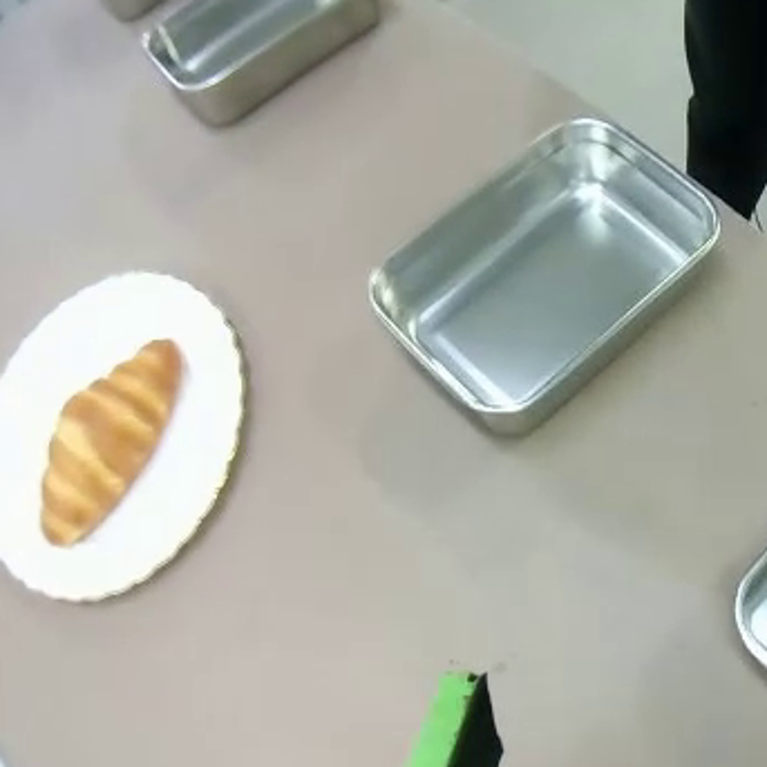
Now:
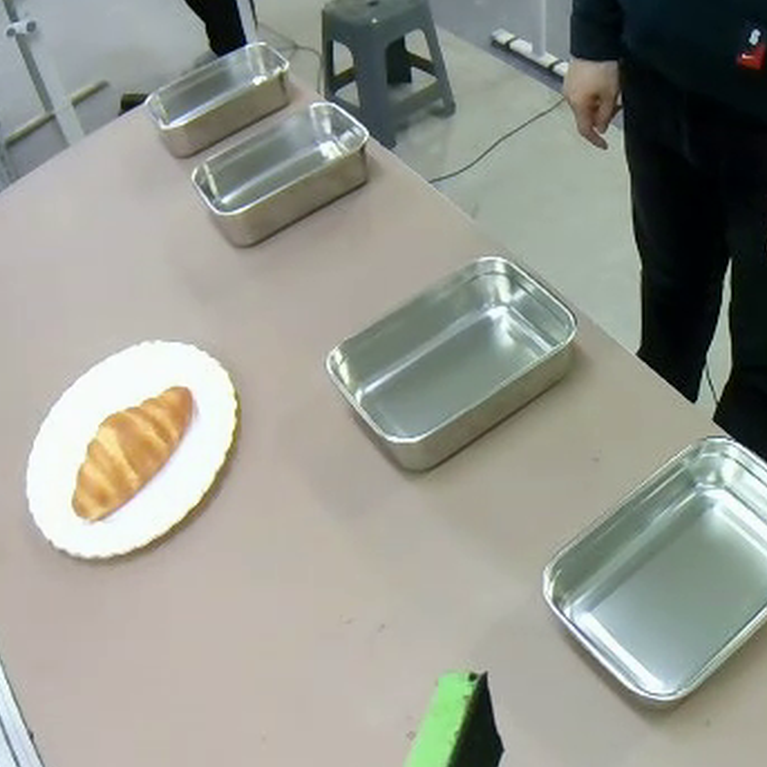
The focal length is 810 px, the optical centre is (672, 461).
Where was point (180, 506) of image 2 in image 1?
[185, 518]
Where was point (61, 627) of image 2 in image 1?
[60, 695]
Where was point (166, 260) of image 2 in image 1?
[121, 157]
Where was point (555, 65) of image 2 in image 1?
out of view
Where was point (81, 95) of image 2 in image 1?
out of view
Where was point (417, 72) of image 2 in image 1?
out of view
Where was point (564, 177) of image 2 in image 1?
out of view
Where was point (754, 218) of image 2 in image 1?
out of view
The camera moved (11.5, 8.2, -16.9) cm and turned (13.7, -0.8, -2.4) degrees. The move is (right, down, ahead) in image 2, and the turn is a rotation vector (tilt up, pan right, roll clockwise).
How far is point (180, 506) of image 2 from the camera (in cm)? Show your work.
Match in image 1: (185, 518)
Lens distortion: too large to triangulate
Estimated depth ≈ 56.9 cm
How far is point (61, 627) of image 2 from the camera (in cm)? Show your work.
Match in image 1: (60, 695)
Lens distortion: too large to triangulate
Estimated depth ≈ 51.4 cm
